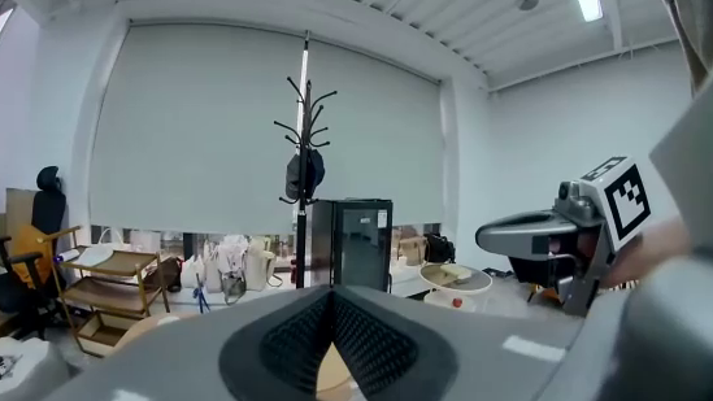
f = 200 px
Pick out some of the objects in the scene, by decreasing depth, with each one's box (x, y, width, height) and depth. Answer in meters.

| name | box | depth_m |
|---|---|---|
| black bag | [425, 234, 31, 29] | 1.911 |
| white bag | [244, 240, 31, 51] | 1.289 |
| white bag | [217, 235, 31, 39] | 1.284 |
| round white table | [419, 265, 73, 46] | 1.216 |
| white bag | [203, 249, 19, 44] | 1.137 |
| white bag | [181, 256, 18, 35] | 1.110 |
| black coat rack | [274, 77, 64, 211] | 1.085 |
| black mini fridge | [309, 200, 83, 91] | 1.063 |

